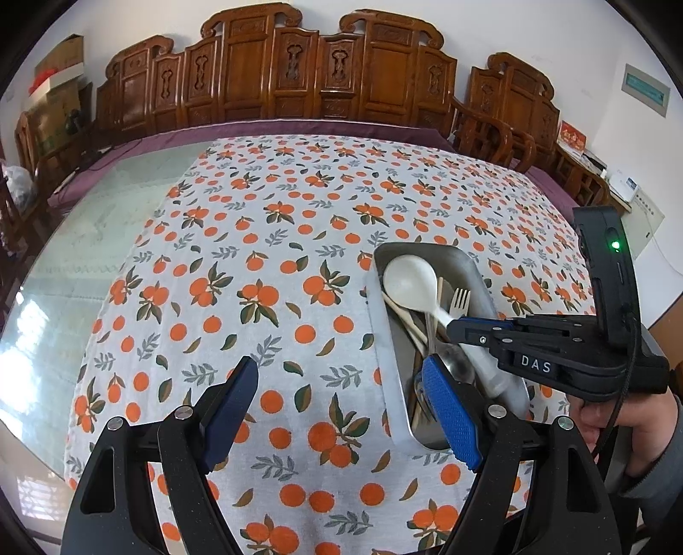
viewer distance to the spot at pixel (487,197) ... 20 in.
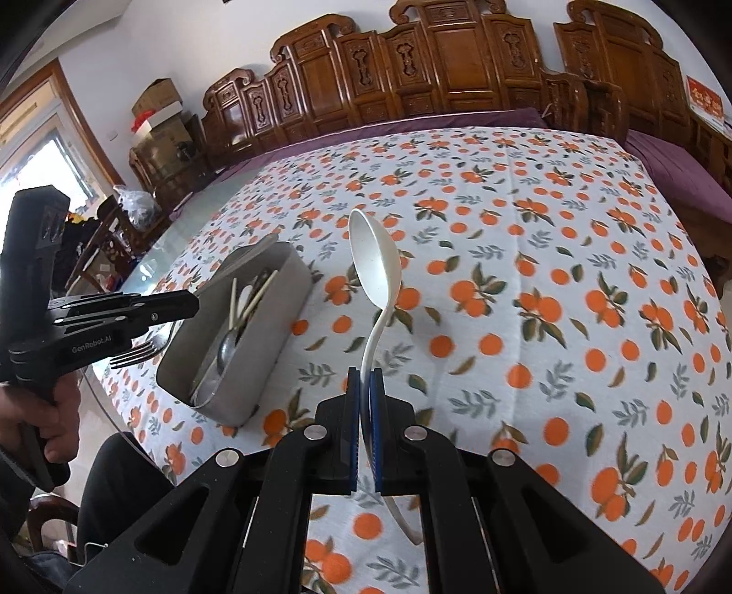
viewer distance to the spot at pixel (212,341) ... 13 in.
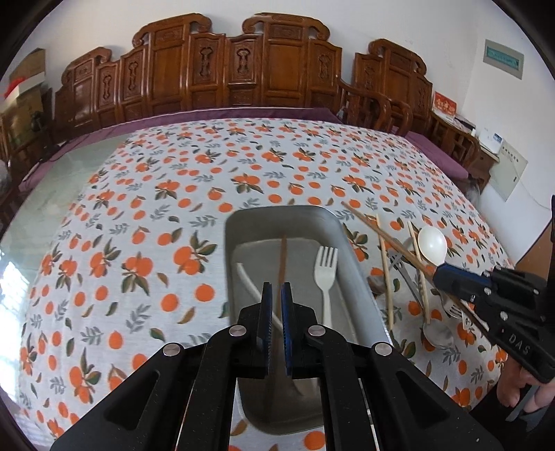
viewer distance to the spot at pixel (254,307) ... 4 in.
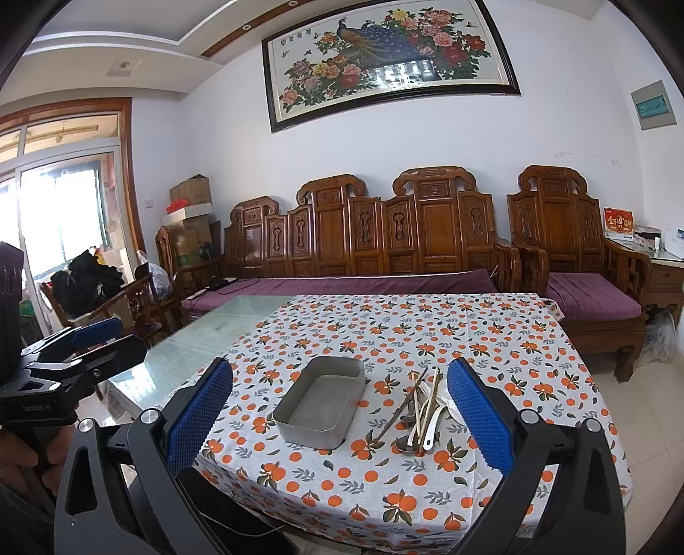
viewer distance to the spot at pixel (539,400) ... 14 in.
